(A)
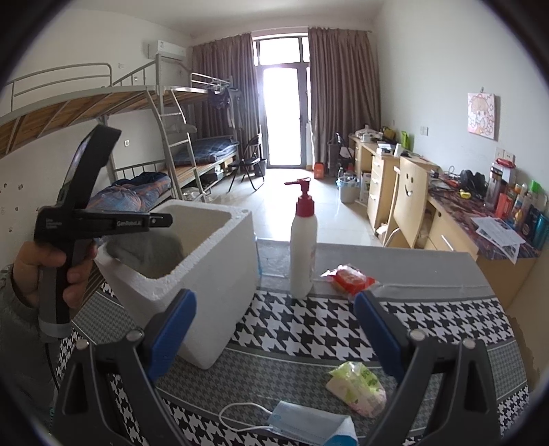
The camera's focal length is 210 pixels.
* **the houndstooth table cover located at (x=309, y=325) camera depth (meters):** 0.31
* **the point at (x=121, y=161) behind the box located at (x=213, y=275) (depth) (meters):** 1.84
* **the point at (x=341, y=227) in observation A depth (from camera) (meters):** 2.06
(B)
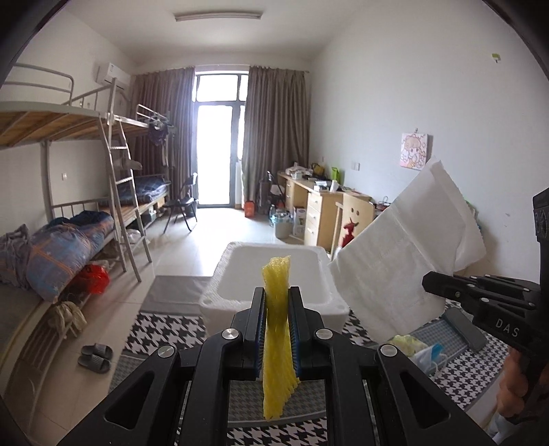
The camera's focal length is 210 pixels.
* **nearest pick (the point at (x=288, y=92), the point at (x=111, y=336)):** point at (x=111, y=336)
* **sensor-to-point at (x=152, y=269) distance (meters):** 1.86
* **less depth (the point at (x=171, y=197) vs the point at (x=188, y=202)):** point at (x=188, y=202)
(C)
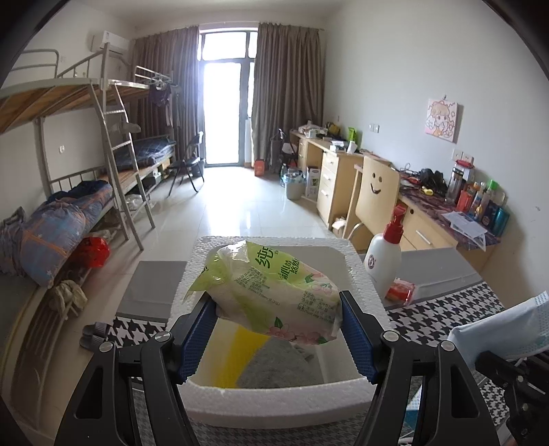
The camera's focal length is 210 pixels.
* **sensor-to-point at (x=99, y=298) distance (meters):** 1.09
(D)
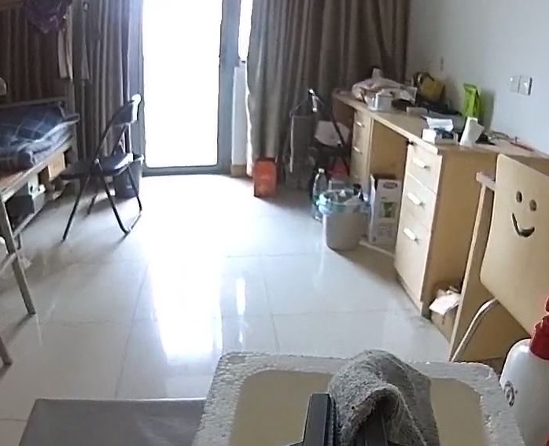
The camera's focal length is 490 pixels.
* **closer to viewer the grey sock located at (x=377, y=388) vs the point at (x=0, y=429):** grey sock located at (x=377, y=388)
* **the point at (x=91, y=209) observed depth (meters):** 3.22
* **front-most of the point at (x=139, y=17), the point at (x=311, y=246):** point at (x=311, y=246)
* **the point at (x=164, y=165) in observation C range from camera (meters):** 2.75
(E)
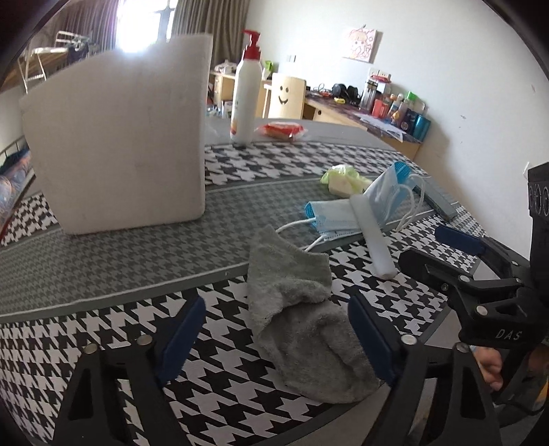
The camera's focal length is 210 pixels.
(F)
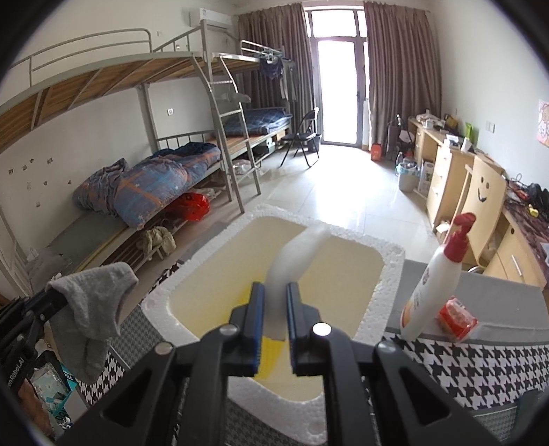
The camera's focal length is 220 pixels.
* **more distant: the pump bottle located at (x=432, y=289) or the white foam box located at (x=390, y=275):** pump bottle
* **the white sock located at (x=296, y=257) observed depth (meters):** 0.14
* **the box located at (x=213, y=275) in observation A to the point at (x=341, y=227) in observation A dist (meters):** 1.98
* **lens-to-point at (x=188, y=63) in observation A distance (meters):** 2.76
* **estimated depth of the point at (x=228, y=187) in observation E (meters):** 0.24
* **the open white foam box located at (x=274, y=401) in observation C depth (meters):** 0.10
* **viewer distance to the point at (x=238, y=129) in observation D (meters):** 3.86
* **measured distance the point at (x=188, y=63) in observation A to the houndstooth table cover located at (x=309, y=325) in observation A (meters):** 4.51
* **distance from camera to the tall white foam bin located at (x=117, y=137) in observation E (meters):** 0.11
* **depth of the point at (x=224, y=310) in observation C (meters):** 0.11
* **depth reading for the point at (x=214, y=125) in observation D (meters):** 3.85
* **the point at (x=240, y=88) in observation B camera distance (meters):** 3.15
